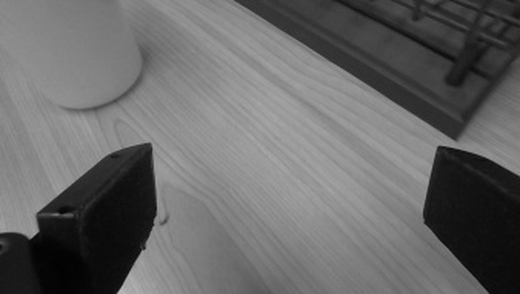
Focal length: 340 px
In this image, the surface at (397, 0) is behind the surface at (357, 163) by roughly 34mm.
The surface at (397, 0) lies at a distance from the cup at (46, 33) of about 196mm.
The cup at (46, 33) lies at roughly 160mm from the camera.
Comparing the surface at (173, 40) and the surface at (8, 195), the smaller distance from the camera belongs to the surface at (8, 195).
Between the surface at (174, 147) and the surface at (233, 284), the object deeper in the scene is the surface at (174, 147).
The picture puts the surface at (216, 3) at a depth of 269mm.
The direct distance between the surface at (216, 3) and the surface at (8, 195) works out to 196mm.
